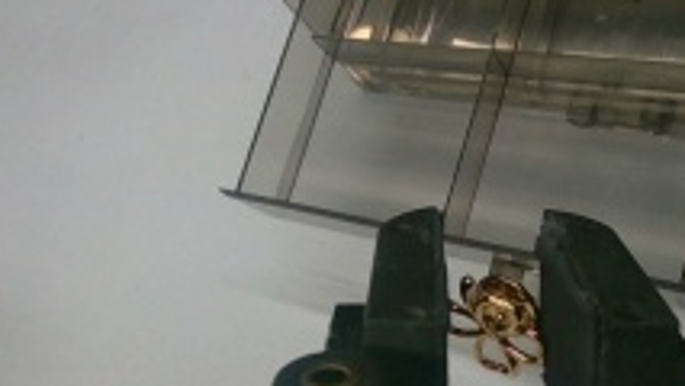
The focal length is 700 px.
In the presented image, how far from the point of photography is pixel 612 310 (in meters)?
0.073

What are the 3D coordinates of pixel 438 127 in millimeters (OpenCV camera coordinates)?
(40, -27, 284)

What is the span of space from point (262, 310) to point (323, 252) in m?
0.035

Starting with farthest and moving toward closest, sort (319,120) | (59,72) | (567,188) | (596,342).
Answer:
(59,72), (319,120), (567,188), (596,342)

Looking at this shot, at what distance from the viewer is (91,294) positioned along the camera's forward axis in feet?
1.121

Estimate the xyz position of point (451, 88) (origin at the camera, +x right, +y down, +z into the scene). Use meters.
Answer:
(0.044, -0.041, 0.275)

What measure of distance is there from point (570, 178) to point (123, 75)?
253 millimetres

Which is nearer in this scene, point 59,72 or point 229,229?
point 229,229

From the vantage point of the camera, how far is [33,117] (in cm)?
41.8

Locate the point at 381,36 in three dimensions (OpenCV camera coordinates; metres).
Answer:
(0.015, -0.057, 0.258)

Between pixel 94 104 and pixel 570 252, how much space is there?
35.2 cm

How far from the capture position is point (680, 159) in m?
0.230

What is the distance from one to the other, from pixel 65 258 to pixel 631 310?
33.2 cm

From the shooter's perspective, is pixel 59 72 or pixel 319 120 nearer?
pixel 319 120

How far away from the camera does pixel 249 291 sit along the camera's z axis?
298 mm

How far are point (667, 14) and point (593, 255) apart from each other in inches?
5.72

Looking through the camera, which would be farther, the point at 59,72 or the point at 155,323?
the point at 59,72

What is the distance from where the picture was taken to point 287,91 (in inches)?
9.98

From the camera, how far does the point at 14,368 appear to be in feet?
1.139

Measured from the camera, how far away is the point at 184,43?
1.249ft

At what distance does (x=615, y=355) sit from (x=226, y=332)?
24.0cm

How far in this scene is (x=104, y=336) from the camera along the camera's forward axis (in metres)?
0.328

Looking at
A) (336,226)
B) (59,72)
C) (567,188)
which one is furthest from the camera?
(59,72)
